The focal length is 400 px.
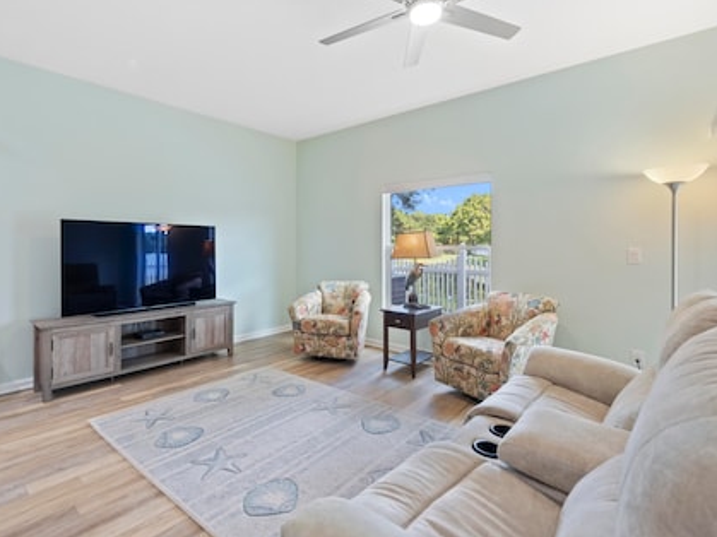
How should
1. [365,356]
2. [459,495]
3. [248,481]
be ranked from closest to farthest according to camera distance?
[459,495] → [248,481] → [365,356]

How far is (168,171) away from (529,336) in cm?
377

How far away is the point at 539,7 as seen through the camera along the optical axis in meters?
2.47

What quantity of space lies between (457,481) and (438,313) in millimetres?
2596

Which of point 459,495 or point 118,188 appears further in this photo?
point 118,188

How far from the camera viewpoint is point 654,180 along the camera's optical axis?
2886 mm

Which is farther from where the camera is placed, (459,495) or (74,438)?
(74,438)

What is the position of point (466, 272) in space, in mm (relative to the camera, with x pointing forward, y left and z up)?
(4277, -1118, -26)

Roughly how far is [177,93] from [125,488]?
3.38m

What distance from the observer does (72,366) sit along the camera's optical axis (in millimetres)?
3092

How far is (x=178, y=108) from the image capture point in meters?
4.11

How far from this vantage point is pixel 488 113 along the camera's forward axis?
3828 mm

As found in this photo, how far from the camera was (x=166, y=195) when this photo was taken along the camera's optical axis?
4.09m

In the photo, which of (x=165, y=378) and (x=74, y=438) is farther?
(x=165, y=378)

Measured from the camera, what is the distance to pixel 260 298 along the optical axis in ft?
16.9

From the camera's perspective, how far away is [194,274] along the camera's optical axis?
4.06 metres

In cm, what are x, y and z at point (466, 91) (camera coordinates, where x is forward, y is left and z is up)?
(385, -104, 175)

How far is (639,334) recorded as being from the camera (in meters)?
3.25

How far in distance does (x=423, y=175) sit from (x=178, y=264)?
2724mm

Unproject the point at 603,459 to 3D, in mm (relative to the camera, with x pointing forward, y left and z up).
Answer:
(1248, -714, -556)

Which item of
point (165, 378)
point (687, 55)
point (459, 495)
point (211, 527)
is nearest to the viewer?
point (459, 495)

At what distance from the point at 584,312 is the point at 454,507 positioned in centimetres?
280

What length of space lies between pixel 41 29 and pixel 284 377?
10.6 feet
